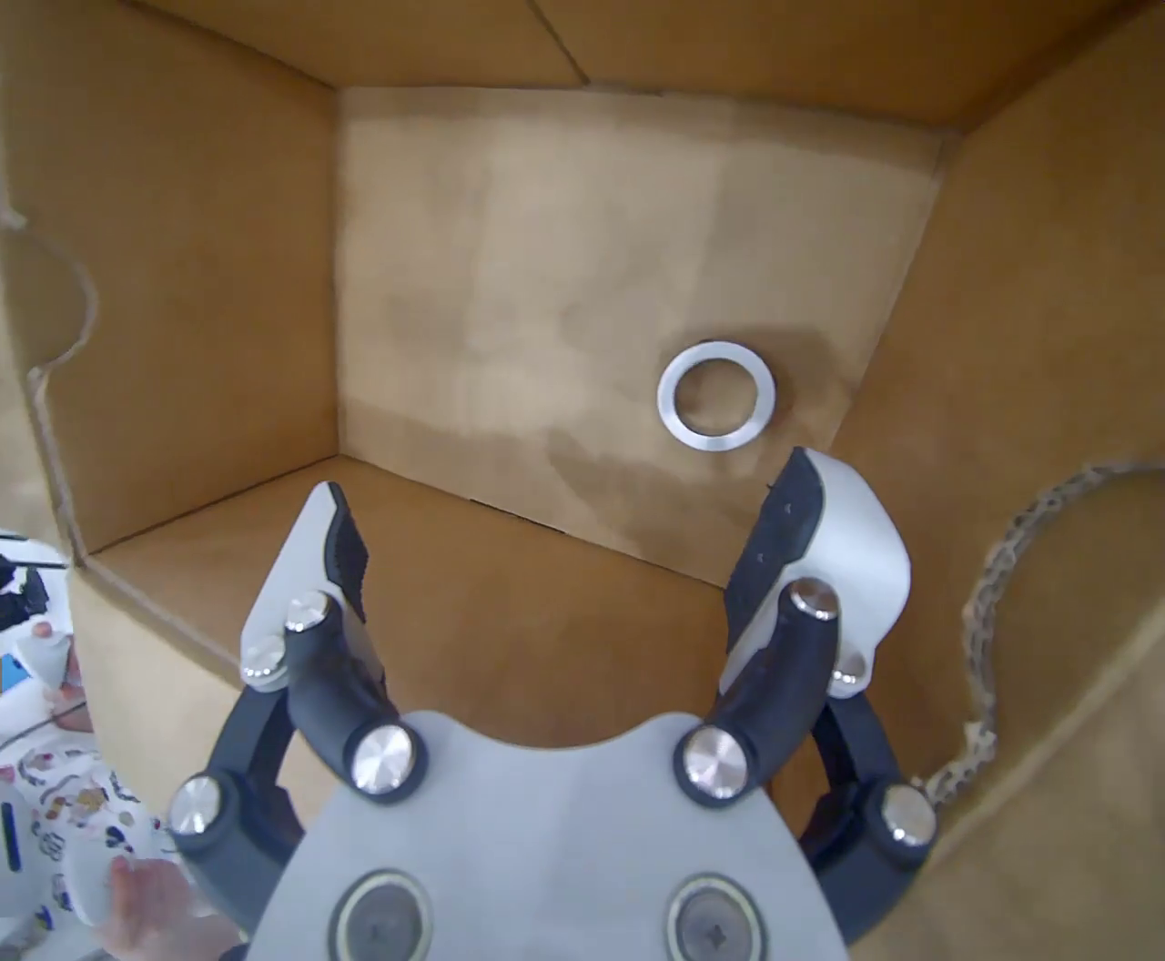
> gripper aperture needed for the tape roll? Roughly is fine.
52mm
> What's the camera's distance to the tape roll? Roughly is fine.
191mm
